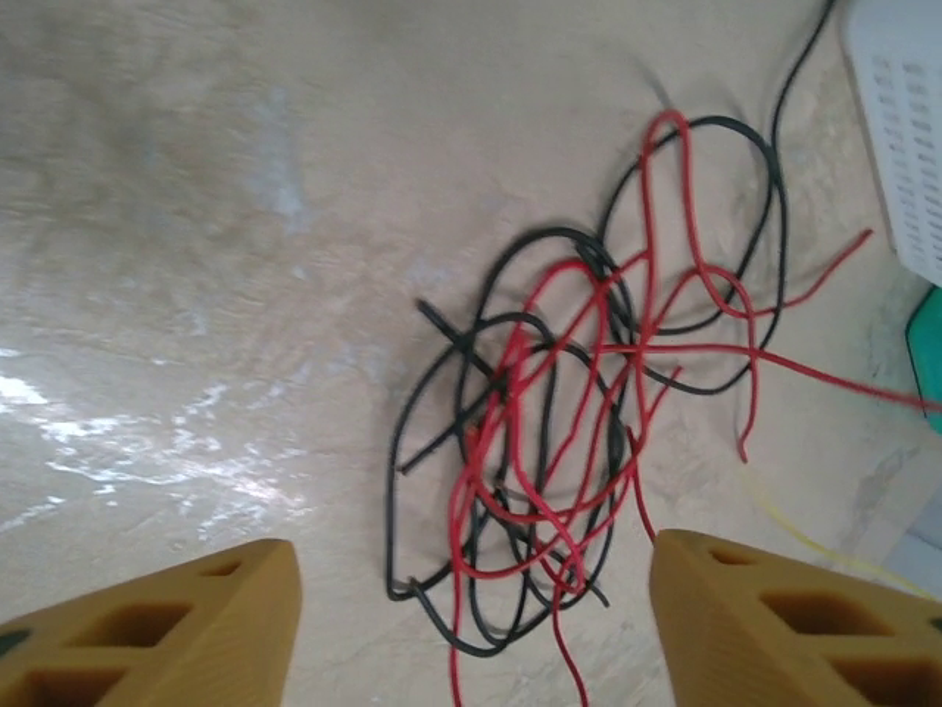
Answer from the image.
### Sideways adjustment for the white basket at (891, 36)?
right: 0.164 m

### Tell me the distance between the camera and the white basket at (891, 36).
0.222 m

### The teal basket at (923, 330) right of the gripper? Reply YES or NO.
YES

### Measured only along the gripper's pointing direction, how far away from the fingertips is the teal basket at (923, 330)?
0.298 m

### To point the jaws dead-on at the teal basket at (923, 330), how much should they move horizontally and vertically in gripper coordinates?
right: 0.320 m; down: 0.091 m

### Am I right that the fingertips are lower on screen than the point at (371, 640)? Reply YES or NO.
NO

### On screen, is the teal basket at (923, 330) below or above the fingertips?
above

